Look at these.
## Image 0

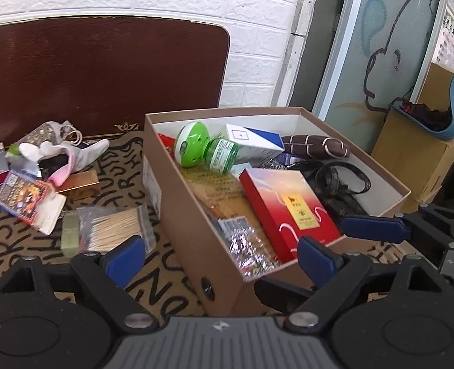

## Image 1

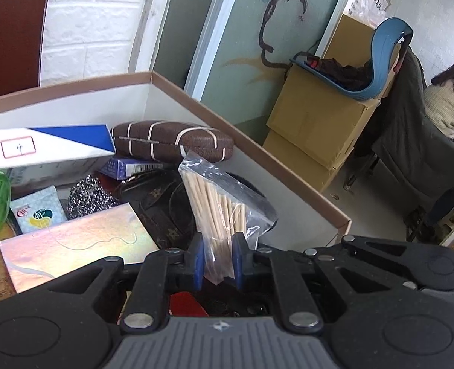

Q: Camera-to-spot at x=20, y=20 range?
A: 23.3 centimeters, roughly.
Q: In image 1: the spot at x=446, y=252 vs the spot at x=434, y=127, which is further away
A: The spot at x=434, y=127 is the more distant one.
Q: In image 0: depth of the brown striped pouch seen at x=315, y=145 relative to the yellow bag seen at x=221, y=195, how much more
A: 8.9 centimeters, approximately.
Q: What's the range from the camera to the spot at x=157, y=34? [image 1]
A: Maybe 47.0 centimeters.
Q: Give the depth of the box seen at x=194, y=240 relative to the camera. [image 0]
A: Close to 26.9 centimeters.
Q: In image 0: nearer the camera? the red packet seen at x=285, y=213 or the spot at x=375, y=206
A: The red packet seen at x=285, y=213 is closer.
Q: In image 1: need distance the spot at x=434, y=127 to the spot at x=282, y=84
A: Around 79.0 centimeters, point to point.
